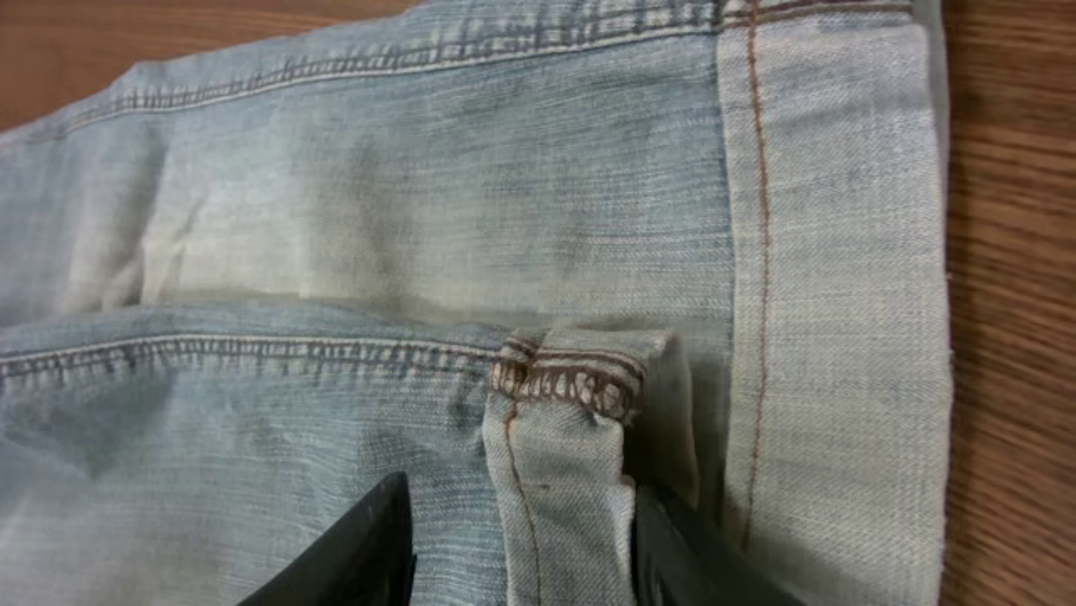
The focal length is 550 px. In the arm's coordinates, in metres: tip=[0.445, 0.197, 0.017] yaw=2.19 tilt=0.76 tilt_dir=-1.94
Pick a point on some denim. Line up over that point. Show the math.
Denim: pixel (611, 170)
Where the gripper would land: (546, 496)
Gap right in the image ≈ 0.007 m
Gap up in the image ≈ 0.070 m
Image right, in the arm's axes = (cos(yaw), sin(yaw)) = (cos(2.19), sin(2.19)) = (-0.580, 0.814)
Image up, in the arm's axes = (-sin(yaw), cos(yaw)) = (-0.814, -0.580)
Move = gap right * image right + gap up * image up = 0.007 * (-0.580, 0.814) + 0.070 * (-0.814, -0.580) = (-0.061, -0.035) m
Target = tip + move = (0.445, 0.197) + (-0.061, -0.035) = (0.384, 0.162) m
Distance to move = sqrt((-0.061)^2 + (-0.035)^2) = 0.070 m
Lined up before moving (within 0.02 m)? 0.070 >= 0.02, so no
